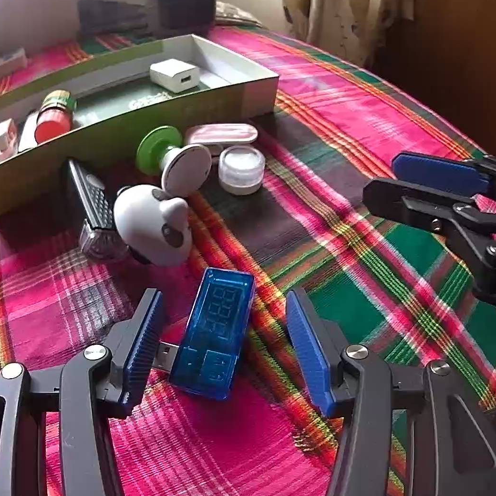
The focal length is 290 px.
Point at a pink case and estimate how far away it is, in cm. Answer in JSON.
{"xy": [222, 132], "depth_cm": 17.9}
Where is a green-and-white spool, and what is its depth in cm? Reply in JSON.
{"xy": [171, 160], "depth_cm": 14.7}
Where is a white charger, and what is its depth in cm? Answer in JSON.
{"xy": [175, 75], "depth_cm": 24.3}
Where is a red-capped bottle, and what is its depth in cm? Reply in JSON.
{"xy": [55, 119], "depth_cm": 17.8}
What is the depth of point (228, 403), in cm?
10.0
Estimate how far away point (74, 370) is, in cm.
6.5
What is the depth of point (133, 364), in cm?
7.4
